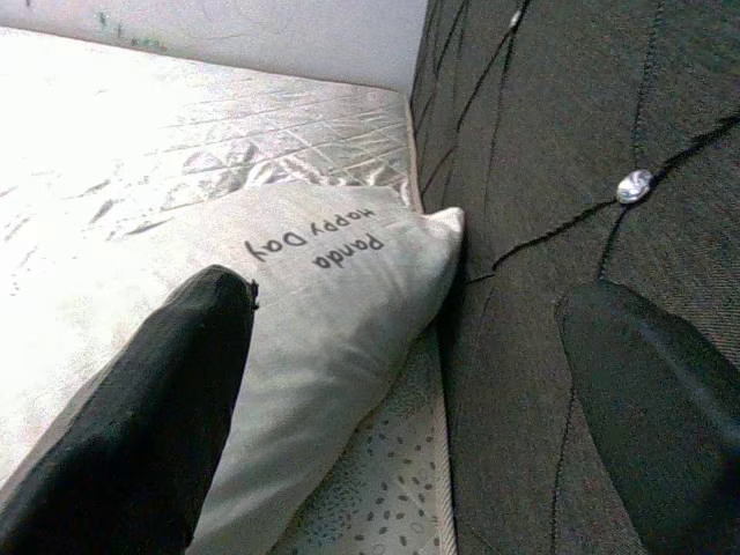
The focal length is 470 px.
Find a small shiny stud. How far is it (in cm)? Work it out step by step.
Location: (633, 187)
Opposite edges: (618, 200), (650, 174)
Size in pixels = √((650 - 618)² + (200 - 174)²) = 41 px
Physical size ≈ 2.0 cm
Distance = focal length × physical size / size in pixels = 470 × 2.0 / 41 = 22.9 cm
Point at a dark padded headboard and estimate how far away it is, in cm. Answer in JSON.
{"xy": [538, 110], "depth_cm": 35.9}
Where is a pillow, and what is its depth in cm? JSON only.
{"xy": [170, 372], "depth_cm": 6.6}
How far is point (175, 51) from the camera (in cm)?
122.4
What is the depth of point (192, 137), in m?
0.902
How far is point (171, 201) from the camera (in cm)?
73.9
